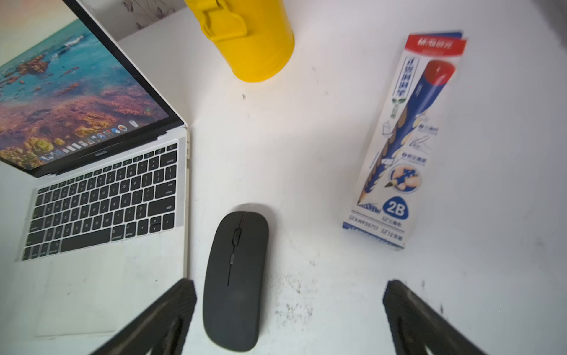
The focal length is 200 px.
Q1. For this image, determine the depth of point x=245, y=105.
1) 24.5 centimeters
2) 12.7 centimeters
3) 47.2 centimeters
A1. 1

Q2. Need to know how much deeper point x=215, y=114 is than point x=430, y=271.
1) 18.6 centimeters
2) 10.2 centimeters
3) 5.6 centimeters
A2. 2

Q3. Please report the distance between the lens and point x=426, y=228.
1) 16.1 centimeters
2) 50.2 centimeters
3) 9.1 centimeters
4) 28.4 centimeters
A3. 1

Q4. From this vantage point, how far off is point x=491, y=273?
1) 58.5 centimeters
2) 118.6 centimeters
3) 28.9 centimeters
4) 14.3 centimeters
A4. 4

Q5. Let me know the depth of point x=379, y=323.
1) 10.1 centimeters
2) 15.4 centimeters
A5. 2

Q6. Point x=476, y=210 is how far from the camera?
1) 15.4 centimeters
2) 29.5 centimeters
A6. 1

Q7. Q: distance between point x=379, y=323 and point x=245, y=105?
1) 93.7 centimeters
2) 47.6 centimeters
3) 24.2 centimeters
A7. 3

